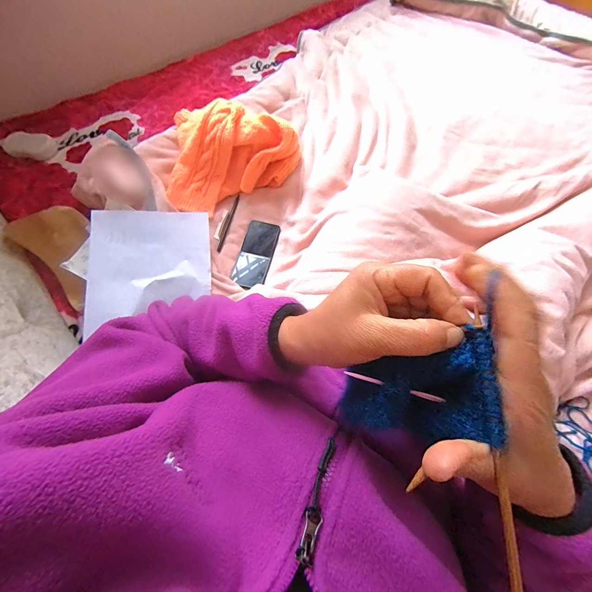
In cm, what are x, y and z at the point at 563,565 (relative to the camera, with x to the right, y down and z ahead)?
(17.0, 17.1, 18.1)

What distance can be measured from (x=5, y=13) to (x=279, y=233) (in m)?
0.849

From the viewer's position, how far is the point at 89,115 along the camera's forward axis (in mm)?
820

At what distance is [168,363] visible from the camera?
249 millimetres

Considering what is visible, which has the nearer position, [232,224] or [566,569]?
[566,569]

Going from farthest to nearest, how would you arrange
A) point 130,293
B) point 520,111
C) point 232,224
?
point 520,111 > point 232,224 > point 130,293

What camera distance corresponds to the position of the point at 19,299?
0.481 meters

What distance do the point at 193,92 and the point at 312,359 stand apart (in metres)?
0.934

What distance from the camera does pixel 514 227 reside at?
0.655 m

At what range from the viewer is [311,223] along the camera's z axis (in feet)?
1.933

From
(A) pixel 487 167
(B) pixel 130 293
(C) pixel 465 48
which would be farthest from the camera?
(C) pixel 465 48

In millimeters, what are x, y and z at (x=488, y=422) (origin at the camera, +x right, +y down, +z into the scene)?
(109, 71, 160)

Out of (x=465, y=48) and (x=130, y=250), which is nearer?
(x=130, y=250)

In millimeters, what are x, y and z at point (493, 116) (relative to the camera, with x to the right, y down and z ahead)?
(559, -509, 807)

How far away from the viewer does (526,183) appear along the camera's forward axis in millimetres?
689

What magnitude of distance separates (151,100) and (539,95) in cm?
113.3

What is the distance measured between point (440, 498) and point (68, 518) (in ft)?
0.933

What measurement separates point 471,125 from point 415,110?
158 millimetres

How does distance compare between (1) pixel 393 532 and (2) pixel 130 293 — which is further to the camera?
(2) pixel 130 293

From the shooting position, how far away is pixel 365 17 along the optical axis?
97.7 centimetres

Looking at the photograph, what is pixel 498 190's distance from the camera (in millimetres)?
680

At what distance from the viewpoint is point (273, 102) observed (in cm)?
76.7

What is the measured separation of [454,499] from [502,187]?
714 mm
